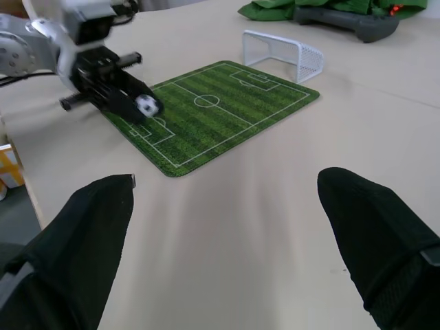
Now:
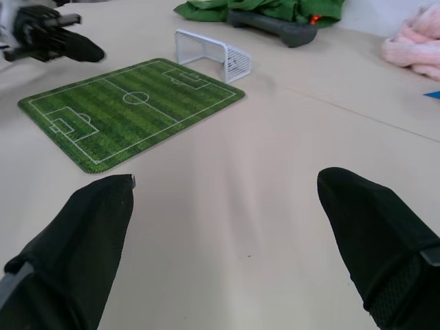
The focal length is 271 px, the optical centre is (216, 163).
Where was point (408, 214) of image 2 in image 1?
on the gripper
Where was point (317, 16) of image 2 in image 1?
[397, 7]
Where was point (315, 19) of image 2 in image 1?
[394, 10]
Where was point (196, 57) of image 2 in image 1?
[262, 58]
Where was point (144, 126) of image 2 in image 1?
[219, 129]
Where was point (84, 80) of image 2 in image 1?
[154, 85]
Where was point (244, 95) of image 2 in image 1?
[318, 95]
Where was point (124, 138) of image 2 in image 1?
[200, 142]
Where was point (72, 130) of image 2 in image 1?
[150, 133]
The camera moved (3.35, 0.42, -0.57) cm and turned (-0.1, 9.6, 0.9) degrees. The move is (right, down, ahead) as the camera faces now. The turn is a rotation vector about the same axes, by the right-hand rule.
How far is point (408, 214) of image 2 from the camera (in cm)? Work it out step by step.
In image 1: it moves with the camera, so can't triangulate
Estimated depth ≈ 6.6 cm
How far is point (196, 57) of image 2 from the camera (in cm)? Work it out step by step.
In image 1: (262, 58)
Lens distortion: small
With the camera's turn undone = (262, 58) rotated by (0.1, -9.6, -0.9) degrees = (215, 59)
Disparity in x = 215 − 196 = 19 px
Pixels from centre = 215 − 216 = -1 px
Depth = (focal length × move right − pixels from centre × move ahead) / disparity = (271 × 3.35 − (-1) × (-0.57)) / 19 = (907.85 − 0.57) / 19 = 907.28 / 19 = 47.8 cm
